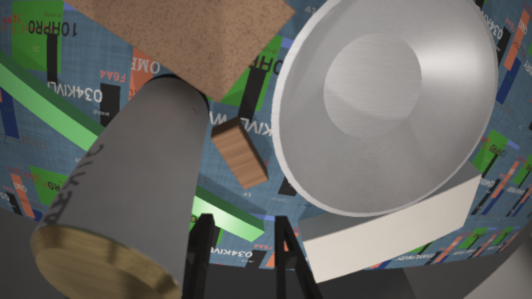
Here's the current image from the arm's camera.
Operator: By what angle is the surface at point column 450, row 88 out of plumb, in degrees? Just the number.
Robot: 43
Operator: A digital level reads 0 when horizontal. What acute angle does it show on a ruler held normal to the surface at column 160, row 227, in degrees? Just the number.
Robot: 0
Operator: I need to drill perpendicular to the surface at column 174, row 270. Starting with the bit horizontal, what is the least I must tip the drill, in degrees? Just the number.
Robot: 0
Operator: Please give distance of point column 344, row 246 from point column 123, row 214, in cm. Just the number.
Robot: 22.4
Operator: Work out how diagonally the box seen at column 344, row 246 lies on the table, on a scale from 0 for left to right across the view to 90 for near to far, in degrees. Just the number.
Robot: 16
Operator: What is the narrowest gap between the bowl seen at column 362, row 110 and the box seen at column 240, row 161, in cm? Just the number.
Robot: 3.4
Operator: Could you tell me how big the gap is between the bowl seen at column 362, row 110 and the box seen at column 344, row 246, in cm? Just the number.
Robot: 4.3
